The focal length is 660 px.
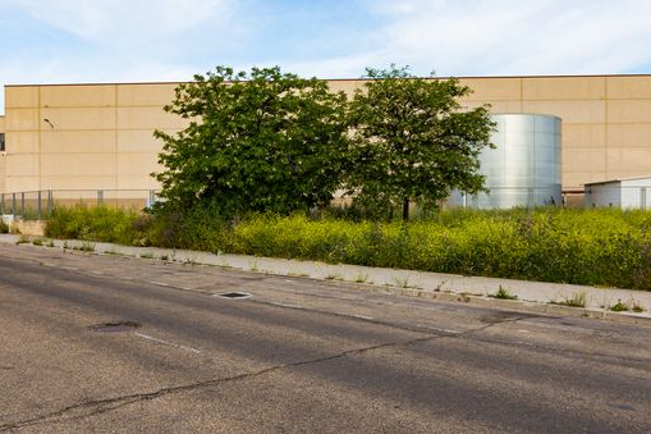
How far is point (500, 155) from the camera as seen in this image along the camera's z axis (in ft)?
120

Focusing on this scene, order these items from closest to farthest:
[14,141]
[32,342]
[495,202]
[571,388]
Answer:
[571,388]
[32,342]
[495,202]
[14,141]

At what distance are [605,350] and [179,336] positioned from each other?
18.4 feet

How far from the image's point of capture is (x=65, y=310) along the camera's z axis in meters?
11.4

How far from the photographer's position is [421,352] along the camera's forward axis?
806 centimetres

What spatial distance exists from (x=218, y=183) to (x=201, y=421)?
17.7 metres

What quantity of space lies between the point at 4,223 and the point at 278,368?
1314 inches

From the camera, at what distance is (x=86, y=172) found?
5062 cm

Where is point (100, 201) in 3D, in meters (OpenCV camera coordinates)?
(-10.52, -0.75, 31.42)

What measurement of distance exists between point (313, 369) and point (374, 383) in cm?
85

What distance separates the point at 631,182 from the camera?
34.4 metres

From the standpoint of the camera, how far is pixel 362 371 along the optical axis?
7.15 metres

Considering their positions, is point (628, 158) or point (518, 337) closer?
point (518, 337)

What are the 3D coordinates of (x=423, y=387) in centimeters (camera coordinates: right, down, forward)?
(98, 168, 655)

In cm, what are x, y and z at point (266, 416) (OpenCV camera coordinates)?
(-49, 169, 568)

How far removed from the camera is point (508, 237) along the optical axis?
579 inches

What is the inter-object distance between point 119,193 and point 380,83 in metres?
32.8

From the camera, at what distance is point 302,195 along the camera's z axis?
22.8 metres

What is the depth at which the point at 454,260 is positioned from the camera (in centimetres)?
1523

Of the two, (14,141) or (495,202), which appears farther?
(14,141)

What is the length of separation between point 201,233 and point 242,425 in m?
17.3

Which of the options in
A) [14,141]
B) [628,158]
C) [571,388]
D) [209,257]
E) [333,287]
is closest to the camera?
[571,388]

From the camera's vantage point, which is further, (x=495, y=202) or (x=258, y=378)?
(x=495, y=202)
